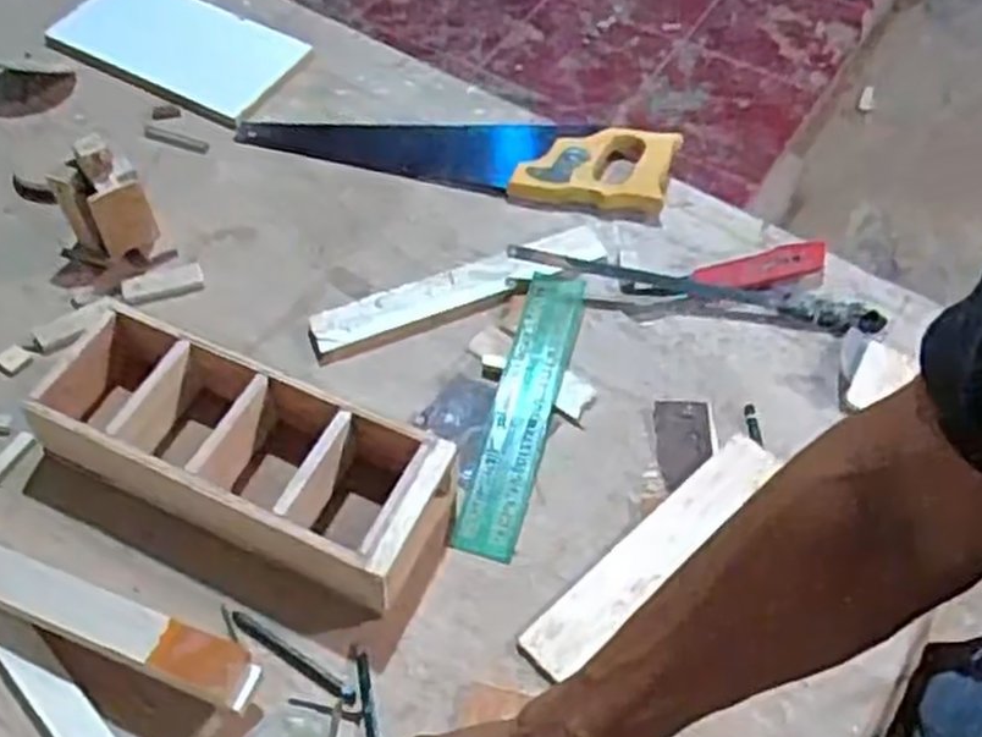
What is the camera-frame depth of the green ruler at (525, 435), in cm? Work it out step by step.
Edge pixels: (564, 275), (477, 556)
True size across the line of sight ≈ 22.7 cm
Size in the image = sqrt((564 - 477)^2 + (556 - 275)^2) = 294 px
Focal length ≈ 950 px
Distance from the camera = focal length * true size / size in the image = 950 * 22.7 / 294 = 73.4 cm
